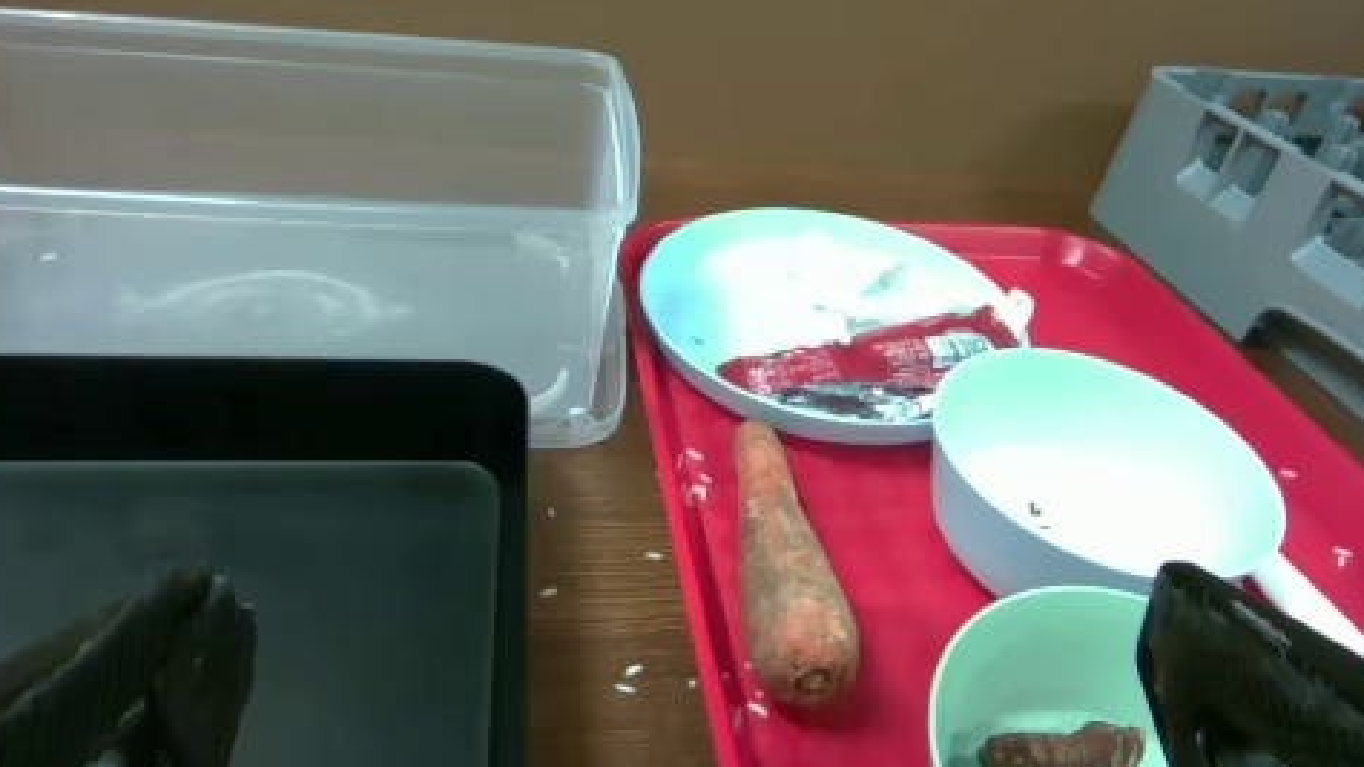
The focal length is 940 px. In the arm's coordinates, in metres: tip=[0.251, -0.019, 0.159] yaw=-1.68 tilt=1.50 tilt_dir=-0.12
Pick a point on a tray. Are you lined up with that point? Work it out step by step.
Tray: pixel (1362, 547)
Going straight down, the gripper lands: below the image
Offset right in the image: about 0.287 m
Offset up in the image: about 0.198 m
Image right, in the arm's axes = (cos(yaw), sin(yaw)) = (cos(-1.68), sin(-1.68)) = (-0.109, -0.994)
Image up, in the arm's axes = (-sin(yaw), cos(yaw)) = (0.994, -0.109)
Move = offset right * image right + offset up * image up = 0.287 * (-0.109, -0.994) + 0.198 * (0.994, -0.109) = (0.166, -0.307) m
Target = tip + move = (0.251, -0.019) + (0.166, -0.307) = (0.417, -0.326) m
Length of the move = sqrt(0.166^2 + (-0.307)^2) = 0.349 m
Lined up (within 0.02 m)? 0.349 >= 0.02, so no
